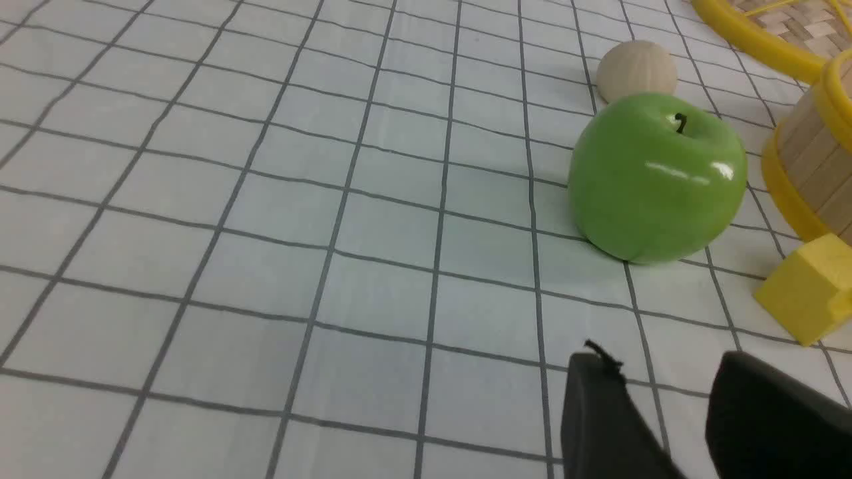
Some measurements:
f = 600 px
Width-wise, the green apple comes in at 7.7 cm.
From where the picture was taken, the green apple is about 26.0 cm away.
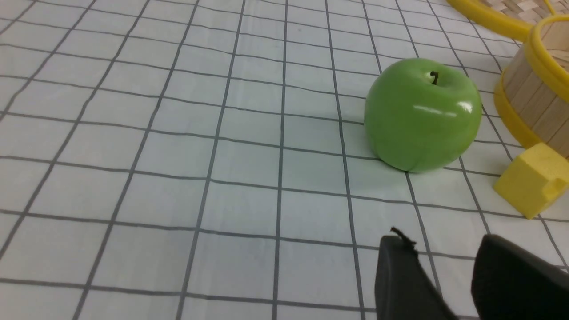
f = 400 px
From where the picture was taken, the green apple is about 26.0 cm away.
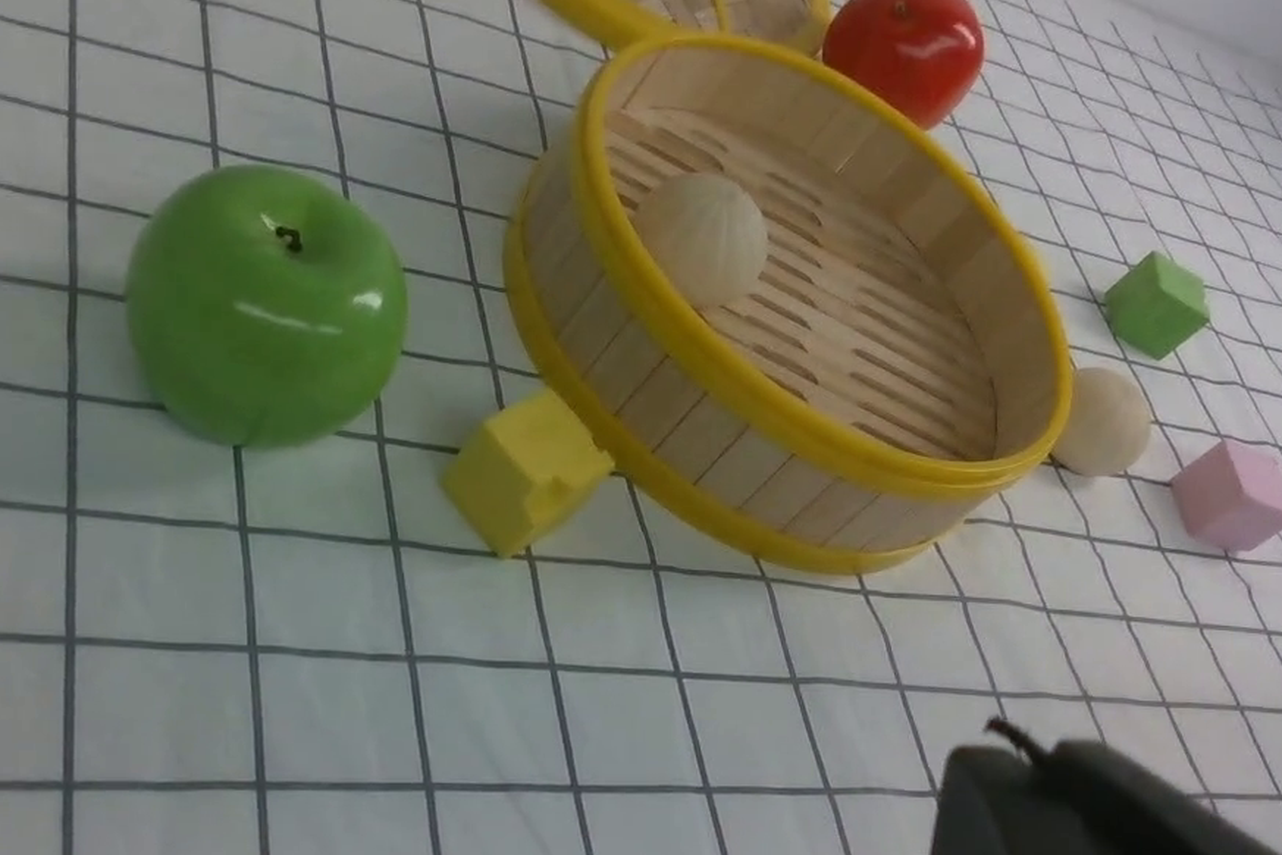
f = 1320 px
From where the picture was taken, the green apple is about 36.0 cm away.
